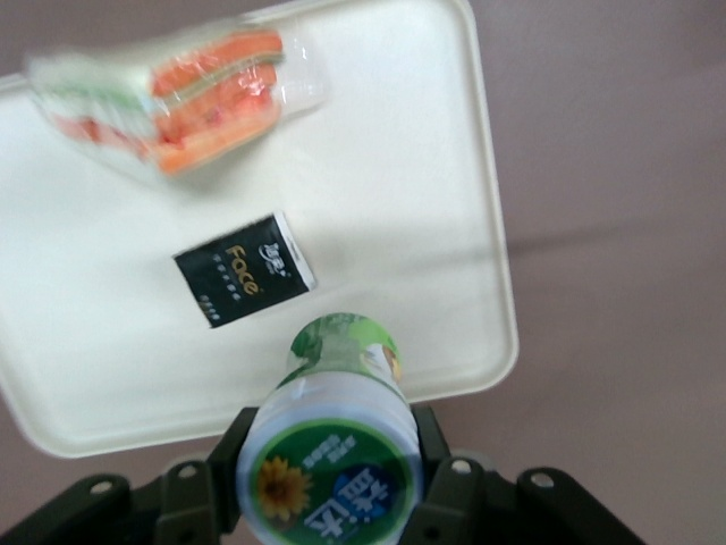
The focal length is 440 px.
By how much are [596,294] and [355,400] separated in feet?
0.797

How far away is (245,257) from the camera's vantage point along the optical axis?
0.272m

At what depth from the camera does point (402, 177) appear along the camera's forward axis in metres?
0.284

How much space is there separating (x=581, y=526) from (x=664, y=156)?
27.1cm

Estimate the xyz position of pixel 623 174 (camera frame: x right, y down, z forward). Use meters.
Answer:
(0.164, -0.064, 0.279)

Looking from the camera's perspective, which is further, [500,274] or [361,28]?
[500,274]

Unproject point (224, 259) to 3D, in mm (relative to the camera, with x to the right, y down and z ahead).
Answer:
(-90, -9, 273)

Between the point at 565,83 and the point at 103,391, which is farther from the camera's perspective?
the point at 103,391

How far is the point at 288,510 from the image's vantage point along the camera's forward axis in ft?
0.404

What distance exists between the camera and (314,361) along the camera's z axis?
0.491ft

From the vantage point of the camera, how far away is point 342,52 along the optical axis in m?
0.264

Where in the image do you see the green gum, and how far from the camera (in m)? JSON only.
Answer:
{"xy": [336, 443], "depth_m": 0.119}

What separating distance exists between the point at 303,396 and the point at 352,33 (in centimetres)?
22.6

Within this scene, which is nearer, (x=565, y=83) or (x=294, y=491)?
(x=294, y=491)

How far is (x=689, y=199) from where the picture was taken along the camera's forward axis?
11.10 inches

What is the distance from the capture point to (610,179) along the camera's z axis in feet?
0.921

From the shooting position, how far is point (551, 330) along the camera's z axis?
0.311 meters

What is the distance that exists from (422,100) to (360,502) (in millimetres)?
229
